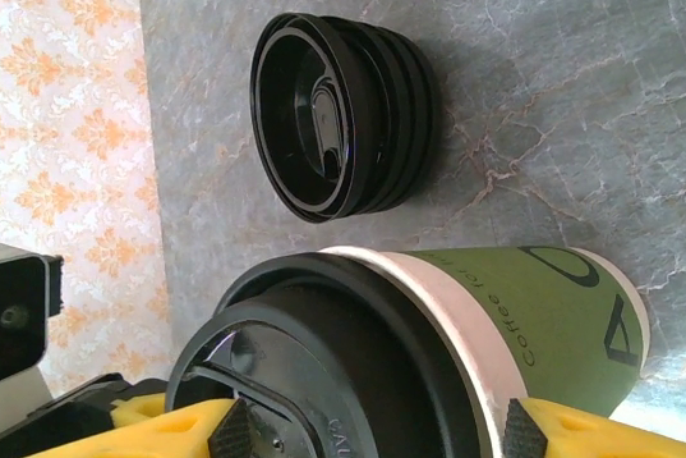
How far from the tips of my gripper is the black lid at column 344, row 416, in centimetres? Around 0.9 cm.
